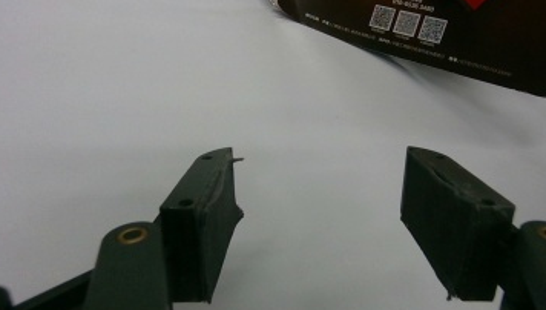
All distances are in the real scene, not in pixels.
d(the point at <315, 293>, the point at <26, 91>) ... 5.8 in
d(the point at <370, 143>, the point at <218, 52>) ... 4.2 in
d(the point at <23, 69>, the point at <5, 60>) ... 0.4 in
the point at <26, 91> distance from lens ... 5.8 in
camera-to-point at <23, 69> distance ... 6.1 in
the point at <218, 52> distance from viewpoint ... 8.1 in
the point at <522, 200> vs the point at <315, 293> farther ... the point at <522, 200>
